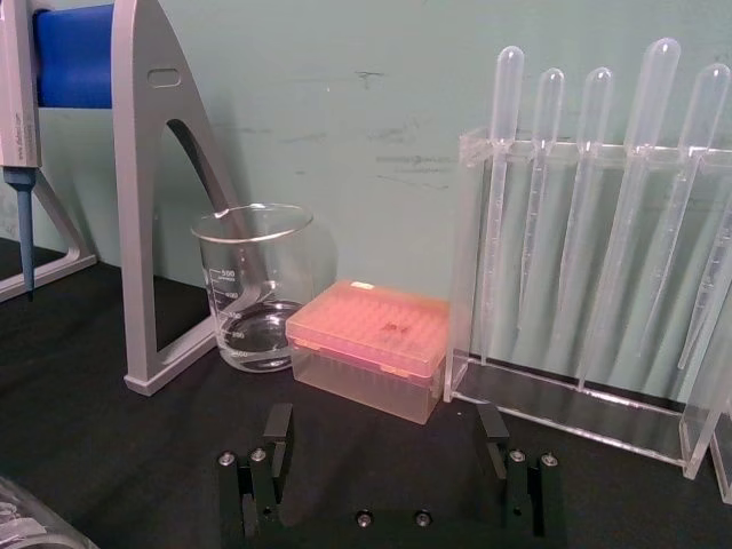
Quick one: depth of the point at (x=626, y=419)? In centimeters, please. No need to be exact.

31 cm.

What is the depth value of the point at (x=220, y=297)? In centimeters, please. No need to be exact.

34 cm.

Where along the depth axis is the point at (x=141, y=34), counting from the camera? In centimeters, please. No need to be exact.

29 cm.

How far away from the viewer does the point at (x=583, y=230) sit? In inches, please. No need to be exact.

12 in.

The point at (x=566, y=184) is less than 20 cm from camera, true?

Nope.

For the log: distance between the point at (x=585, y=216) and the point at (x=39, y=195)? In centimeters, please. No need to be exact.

58 cm.

